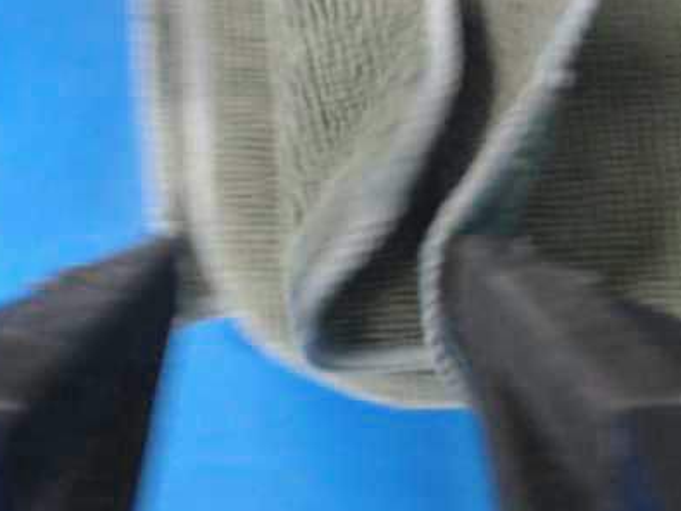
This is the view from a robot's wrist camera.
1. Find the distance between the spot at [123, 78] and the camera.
I'd say 22.4cm.
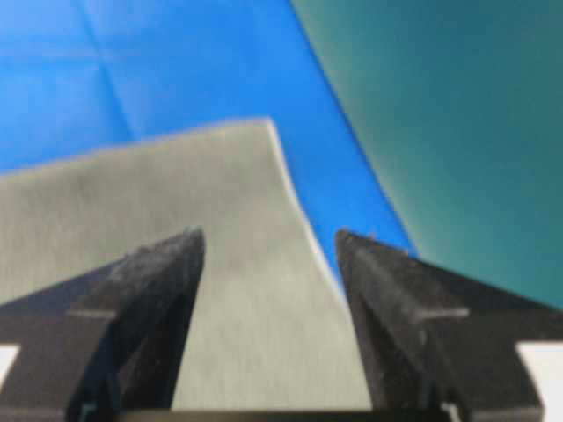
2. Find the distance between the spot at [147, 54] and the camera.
I'd say 40.8cm.
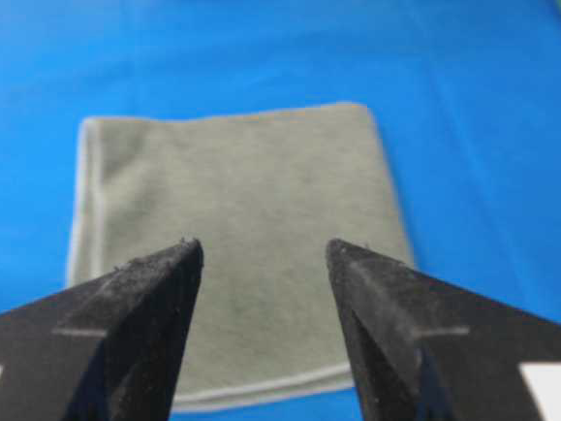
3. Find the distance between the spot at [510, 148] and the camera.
I'd say 54.6cm.
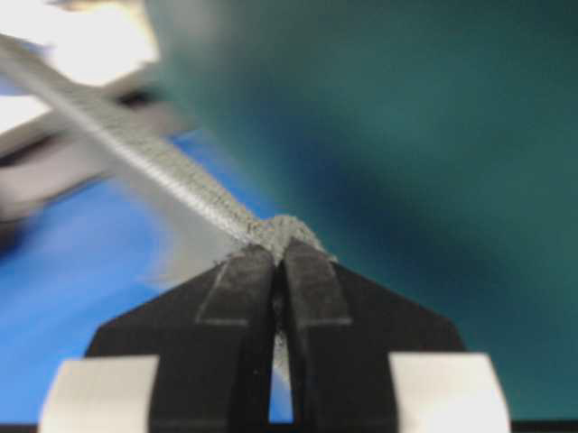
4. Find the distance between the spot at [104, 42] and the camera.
I'd say 109.5cm.
